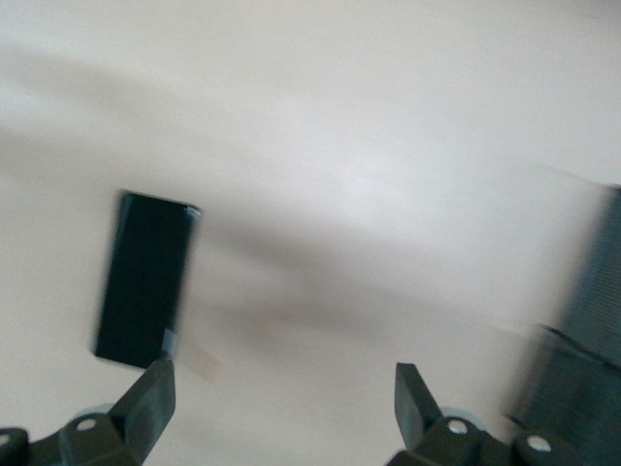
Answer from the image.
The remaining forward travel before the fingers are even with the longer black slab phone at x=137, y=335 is 175 millimeters.
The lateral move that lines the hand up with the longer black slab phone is 149 millimeters left.
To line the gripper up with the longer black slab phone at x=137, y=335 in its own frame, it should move 149 millimeters left and 53 millimeters down.
